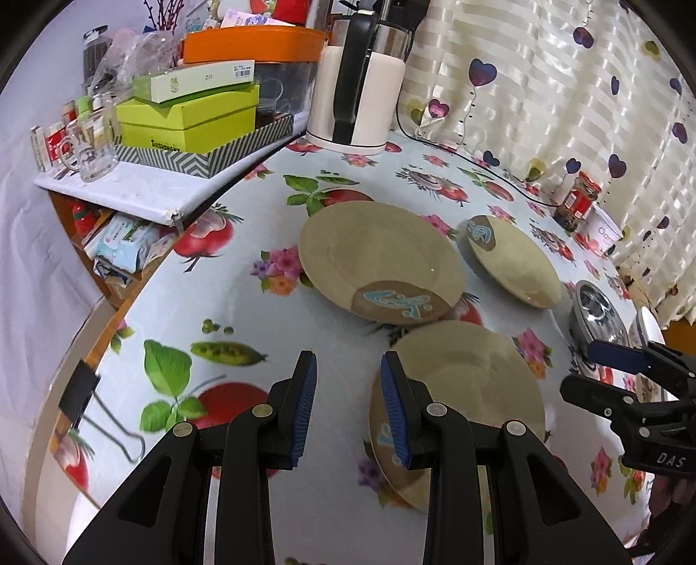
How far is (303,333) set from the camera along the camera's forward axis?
0.19m

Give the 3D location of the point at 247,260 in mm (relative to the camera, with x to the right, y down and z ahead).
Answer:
(-85, -27, 219)

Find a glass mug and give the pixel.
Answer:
(89,148)

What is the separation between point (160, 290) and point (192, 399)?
0.324 ft

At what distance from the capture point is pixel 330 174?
0.33m

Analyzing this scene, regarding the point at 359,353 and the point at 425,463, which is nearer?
the point at 425,463

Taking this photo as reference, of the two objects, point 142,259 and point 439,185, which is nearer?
point 439,185

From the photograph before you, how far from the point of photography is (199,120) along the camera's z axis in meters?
0.26

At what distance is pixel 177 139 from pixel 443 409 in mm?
403

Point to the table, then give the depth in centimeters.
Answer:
(244, 304), 19.3 centimeters

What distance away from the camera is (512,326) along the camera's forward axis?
0.741ft

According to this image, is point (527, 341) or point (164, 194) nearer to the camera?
point (527, 341)

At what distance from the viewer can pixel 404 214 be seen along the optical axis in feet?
0.89

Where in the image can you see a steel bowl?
[596,313]

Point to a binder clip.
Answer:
(87, 396)

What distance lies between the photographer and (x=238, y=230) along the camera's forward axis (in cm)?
24.0

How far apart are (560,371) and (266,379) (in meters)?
0.27

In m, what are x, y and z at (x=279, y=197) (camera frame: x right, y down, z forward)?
(-0.075, -0.106, 0.282)

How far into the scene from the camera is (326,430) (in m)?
0.15

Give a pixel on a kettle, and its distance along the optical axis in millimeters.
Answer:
(357, 83), 261 millimeters

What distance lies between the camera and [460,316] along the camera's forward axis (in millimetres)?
222

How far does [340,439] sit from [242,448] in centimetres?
10.2
